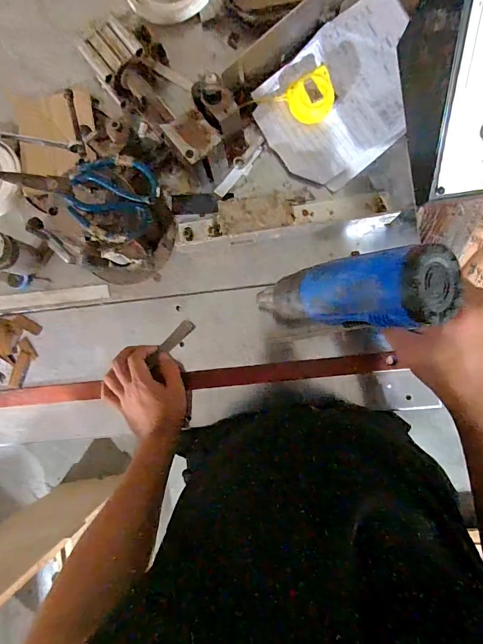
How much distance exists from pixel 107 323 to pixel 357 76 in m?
0.569

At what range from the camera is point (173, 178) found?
625mm

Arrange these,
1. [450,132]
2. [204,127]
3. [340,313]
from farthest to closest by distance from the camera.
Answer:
[204,127]
[450,132]
[340,313]

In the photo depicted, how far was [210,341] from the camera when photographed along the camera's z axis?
2.050 feet

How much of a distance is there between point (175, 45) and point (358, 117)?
1.079ft

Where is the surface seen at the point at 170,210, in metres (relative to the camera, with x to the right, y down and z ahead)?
(-0.118, -0.185, 0.627)

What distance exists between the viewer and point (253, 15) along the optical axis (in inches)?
24.50

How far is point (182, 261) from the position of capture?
621 millimetres

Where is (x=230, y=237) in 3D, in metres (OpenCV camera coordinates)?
(-0.017, -0.129, 0.575)

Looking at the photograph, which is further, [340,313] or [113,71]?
[113,71]

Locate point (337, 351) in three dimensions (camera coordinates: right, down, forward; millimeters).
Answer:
(150, 46, 593)

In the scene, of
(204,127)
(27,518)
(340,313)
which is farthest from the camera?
(27,518)

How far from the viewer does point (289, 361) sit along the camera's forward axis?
24.38 inches

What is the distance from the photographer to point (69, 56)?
2.086 ft

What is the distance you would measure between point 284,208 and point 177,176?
0.192 metres

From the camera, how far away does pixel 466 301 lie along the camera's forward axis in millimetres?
342

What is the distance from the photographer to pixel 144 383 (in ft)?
1.846

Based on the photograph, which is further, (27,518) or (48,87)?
(27,518)

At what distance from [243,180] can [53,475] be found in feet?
4.504

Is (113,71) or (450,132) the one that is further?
(113,71)

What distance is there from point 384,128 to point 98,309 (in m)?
0.548

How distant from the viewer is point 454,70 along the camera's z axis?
389mm

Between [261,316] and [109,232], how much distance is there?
0.262 meters
